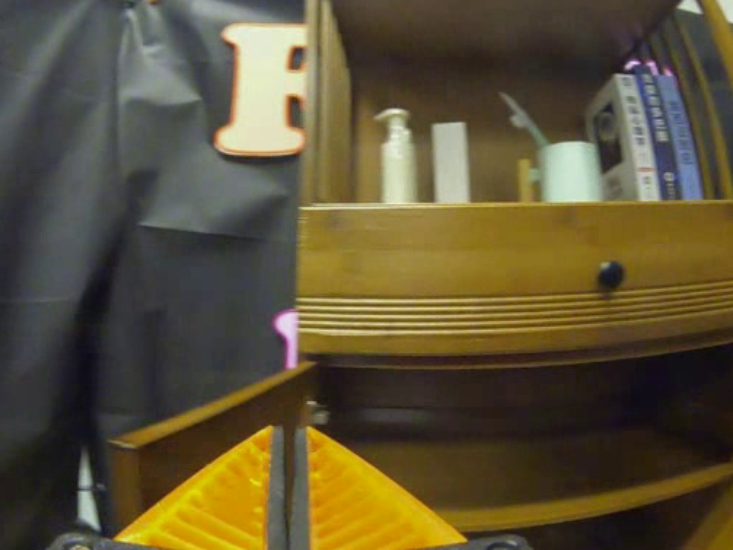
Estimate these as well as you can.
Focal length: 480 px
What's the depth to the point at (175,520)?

87 mm

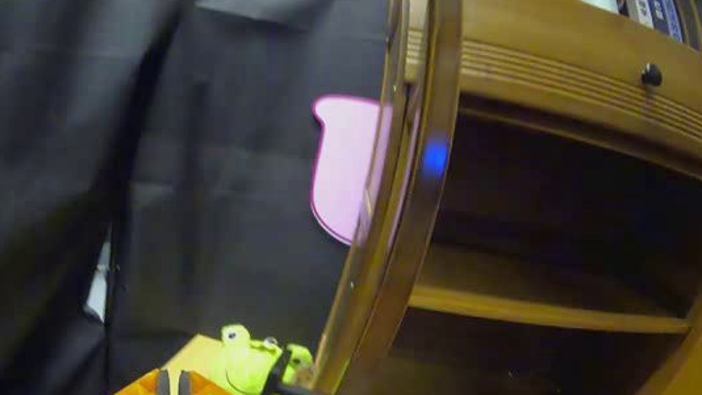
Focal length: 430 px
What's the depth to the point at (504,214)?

754 mm

